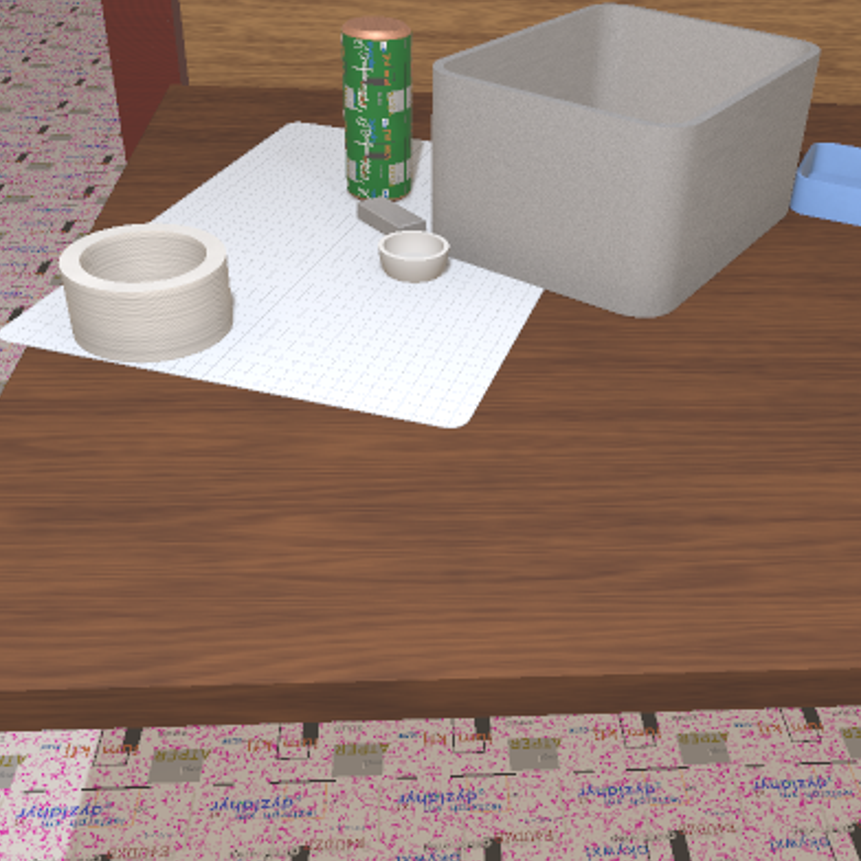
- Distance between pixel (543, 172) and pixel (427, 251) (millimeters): 116
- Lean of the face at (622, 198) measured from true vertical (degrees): 0
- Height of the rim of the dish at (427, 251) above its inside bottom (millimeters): 15
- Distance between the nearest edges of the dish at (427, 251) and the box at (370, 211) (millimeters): 20
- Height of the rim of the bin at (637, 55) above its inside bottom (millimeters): 125
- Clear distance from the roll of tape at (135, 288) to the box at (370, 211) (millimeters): 153
